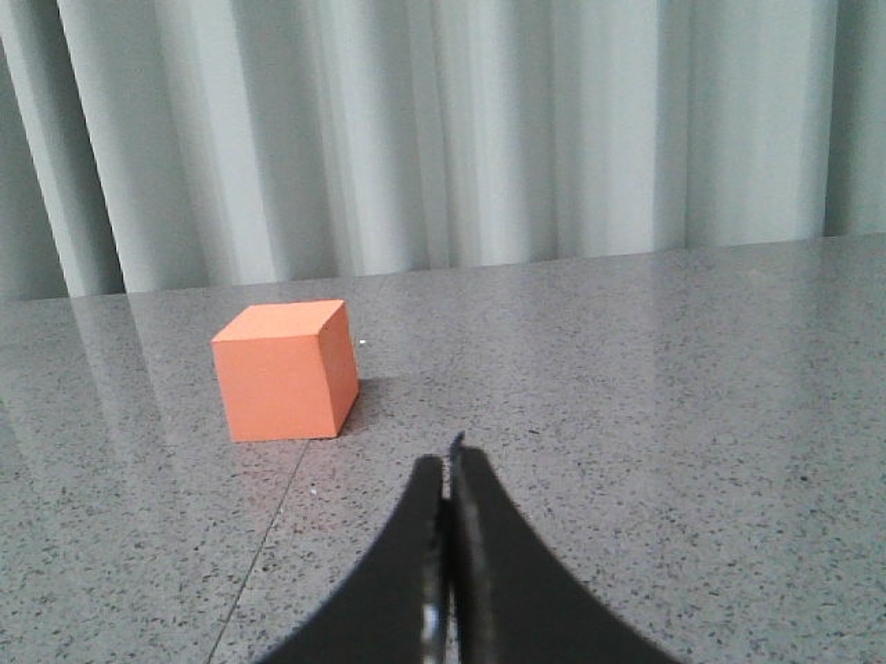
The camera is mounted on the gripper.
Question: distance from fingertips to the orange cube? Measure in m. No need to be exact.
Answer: 0.27 m

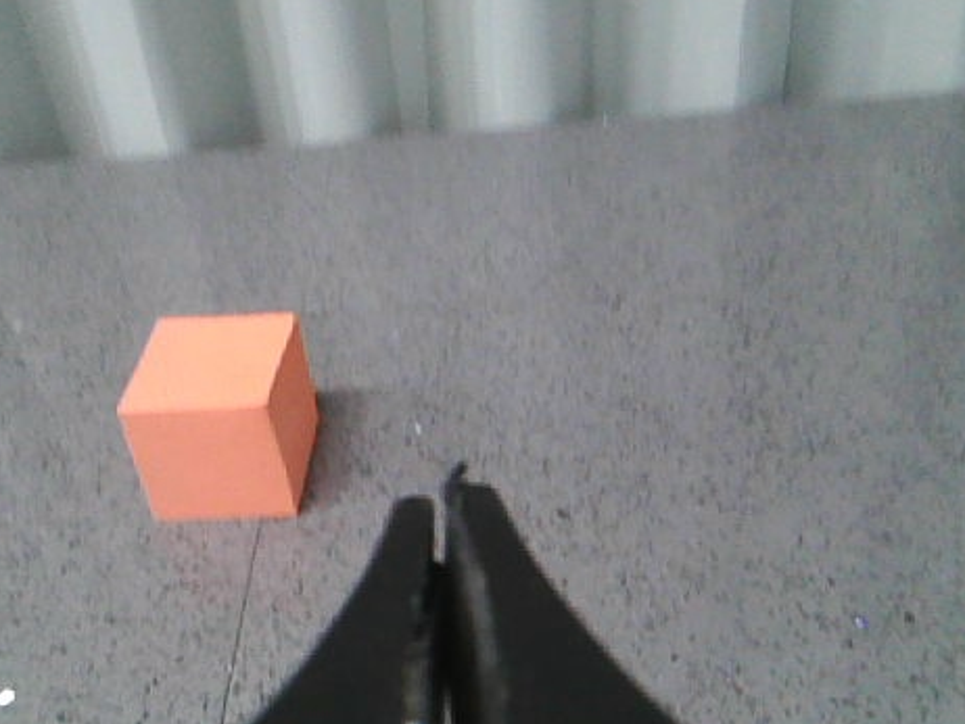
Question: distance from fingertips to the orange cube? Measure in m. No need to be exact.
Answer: 0.29 m

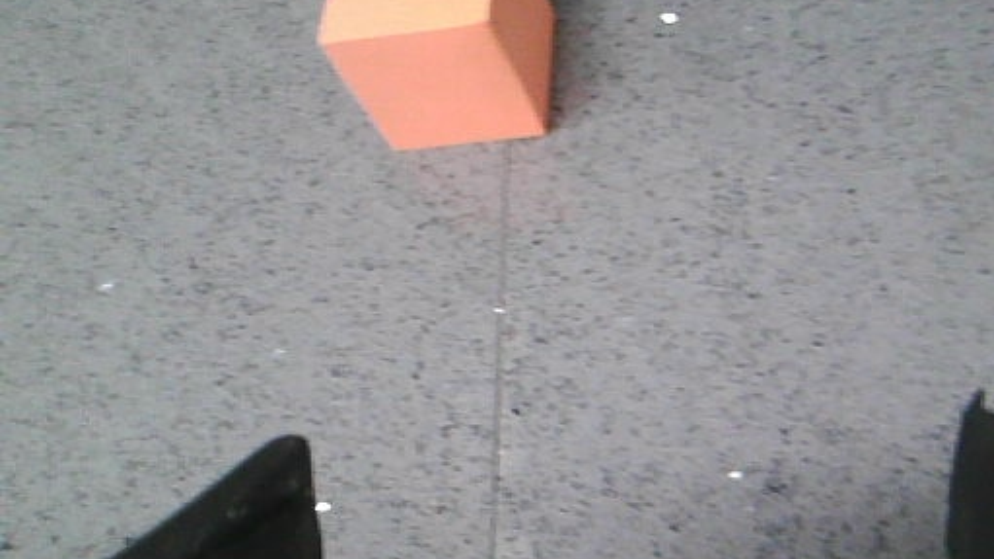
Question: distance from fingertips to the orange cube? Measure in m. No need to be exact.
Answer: 0.23 m

